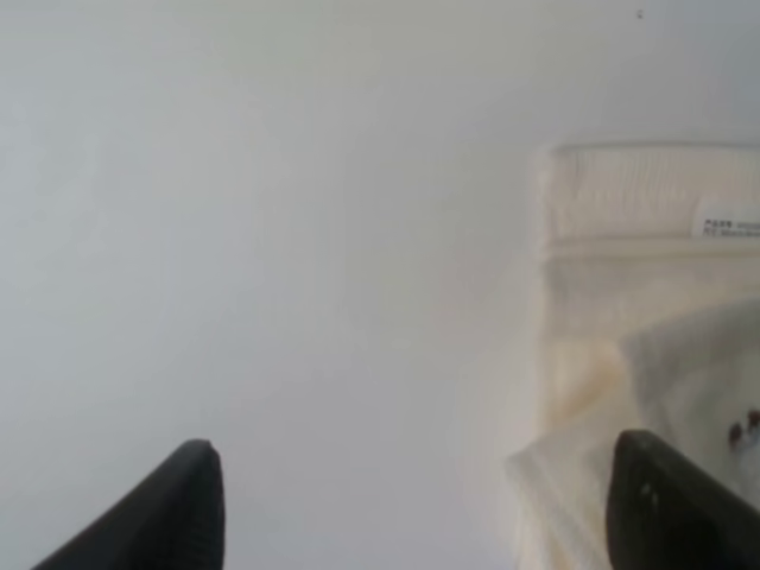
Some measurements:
the tiny printed tag at x=727, y=222 horizontal offset from tool tip (centimeters; use signs: + is right): 8.5
forward reach from the fingertips to the tiny printed tag at x=727, y=222 (centimeters): 7.7
